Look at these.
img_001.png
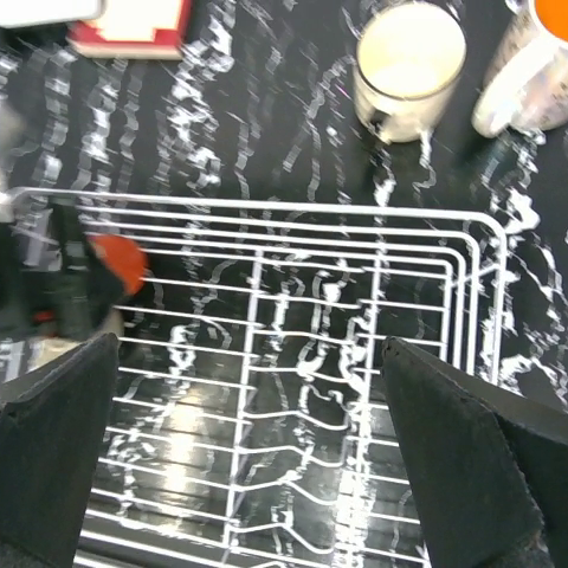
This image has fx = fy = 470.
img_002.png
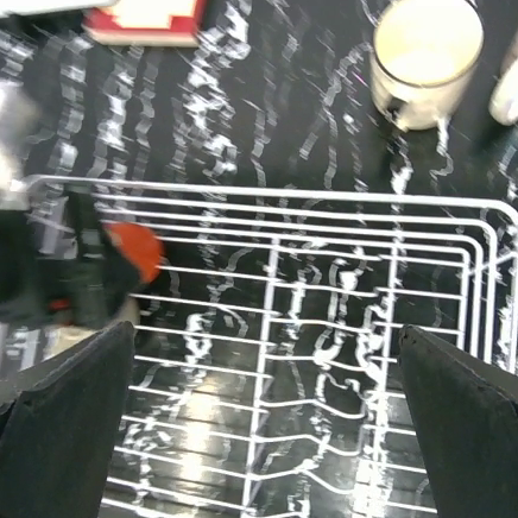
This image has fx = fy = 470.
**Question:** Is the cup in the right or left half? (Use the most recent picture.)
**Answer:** right

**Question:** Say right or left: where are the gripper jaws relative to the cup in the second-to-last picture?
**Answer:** left

